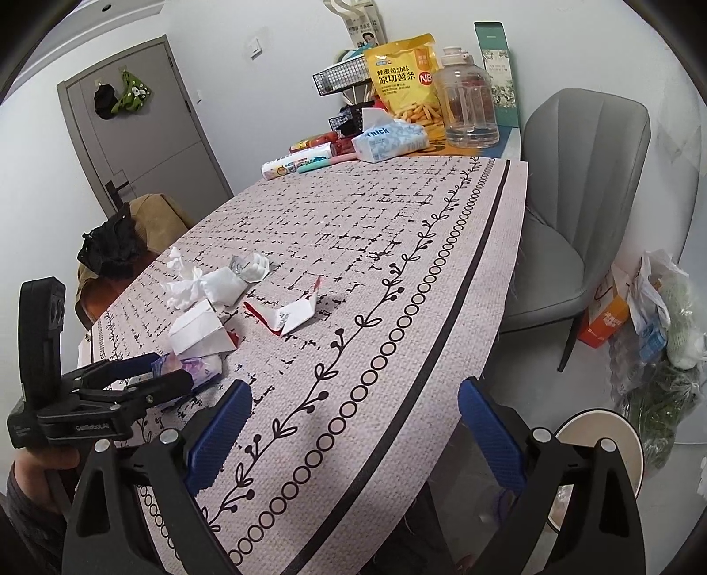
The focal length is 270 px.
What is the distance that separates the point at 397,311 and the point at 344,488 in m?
0.123

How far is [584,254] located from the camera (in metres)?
0.515

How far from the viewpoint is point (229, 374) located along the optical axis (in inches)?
7.60

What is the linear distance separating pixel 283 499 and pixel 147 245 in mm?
896

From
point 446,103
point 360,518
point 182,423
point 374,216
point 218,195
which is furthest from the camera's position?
point 218,195

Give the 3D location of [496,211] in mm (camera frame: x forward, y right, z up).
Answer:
(257, 158, 102)

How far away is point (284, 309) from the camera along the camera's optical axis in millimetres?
227

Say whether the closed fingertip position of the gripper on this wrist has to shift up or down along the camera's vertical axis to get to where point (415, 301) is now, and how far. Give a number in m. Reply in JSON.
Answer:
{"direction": "up", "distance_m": 0.038}

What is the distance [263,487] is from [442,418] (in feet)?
0.357

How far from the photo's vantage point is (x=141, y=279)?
18.06 inches

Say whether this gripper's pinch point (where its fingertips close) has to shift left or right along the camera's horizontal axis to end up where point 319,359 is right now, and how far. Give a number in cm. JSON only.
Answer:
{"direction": "left", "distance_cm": 2.4}

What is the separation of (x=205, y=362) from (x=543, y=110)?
38.41 inches

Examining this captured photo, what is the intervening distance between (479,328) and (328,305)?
11.7cm

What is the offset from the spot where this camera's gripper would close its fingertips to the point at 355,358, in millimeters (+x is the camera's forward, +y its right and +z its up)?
(45, 0, 1)

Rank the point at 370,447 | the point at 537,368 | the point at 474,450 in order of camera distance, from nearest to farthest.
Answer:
the point at 370,447, the point at 474,450, the point at 537,368

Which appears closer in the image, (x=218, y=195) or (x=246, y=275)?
(x=246, y=275)

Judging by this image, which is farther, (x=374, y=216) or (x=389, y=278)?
(x=374, y=216)

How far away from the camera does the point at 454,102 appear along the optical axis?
40.4 centimetres

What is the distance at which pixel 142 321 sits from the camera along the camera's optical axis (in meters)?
0.312

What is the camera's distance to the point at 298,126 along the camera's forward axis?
1.092m

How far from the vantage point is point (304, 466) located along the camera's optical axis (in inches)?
5.06

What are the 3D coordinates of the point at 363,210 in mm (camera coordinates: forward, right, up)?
(331, 13, 119)

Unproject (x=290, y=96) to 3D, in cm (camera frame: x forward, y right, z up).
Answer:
(97.6, -29.7, 97.1)

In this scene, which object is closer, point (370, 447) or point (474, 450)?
point (370, 447)

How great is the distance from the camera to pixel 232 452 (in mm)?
143

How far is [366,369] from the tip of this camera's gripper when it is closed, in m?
0.037

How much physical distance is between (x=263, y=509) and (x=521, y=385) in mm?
939
